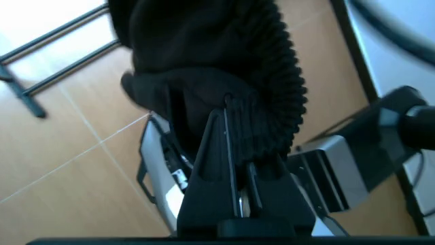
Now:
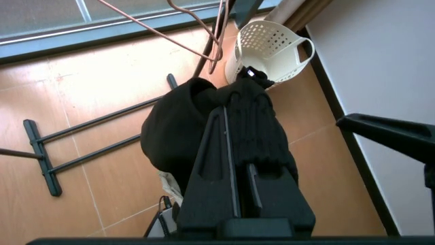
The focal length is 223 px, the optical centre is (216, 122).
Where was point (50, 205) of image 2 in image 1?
[39, 127]
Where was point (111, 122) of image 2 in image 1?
[76, 30]
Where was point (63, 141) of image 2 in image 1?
[27, 59]
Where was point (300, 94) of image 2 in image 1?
out of view
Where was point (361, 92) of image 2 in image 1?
out of view
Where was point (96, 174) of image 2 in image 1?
[76, 91]
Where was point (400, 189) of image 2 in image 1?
[393, 69]
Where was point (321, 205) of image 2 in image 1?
[313, 96]
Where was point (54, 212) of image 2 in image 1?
[45, 133]
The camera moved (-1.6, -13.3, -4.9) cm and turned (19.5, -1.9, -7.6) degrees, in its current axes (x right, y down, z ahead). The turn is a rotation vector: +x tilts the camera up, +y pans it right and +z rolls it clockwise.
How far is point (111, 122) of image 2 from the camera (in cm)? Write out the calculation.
Match in image 1: (76, 30)
Lens distortion: small
Without the rotation = (76, 30) rotated by (-19.5, 1.9, 7.6) degrees = (105, 96)
Disparity in y = 96 - 122 = -26 px
Pixels from centre = 96 - 122 = -26 px
Depth = (focal length * move down - pixels from centre * move ahead) / disparity = (223 * (-13.3) - (-26) * (-4.9)) / (-26) = (-2965.9 - 127.4) / (-26) = -3093.3 / (-26) = 119.0 cm
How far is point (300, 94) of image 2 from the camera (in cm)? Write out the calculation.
Match in image 1: out of view, so can't triangulate
Estimated depth: about 159.2 cm
